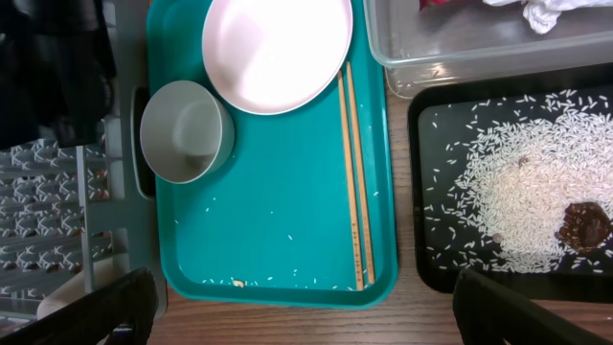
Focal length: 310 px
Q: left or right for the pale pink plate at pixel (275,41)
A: left
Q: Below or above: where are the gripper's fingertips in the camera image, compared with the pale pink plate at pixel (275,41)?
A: below
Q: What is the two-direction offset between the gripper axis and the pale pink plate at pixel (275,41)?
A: left: 4 centimetres / up: 6 centimetres
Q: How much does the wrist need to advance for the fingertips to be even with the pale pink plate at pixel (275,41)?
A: 32 centimetres
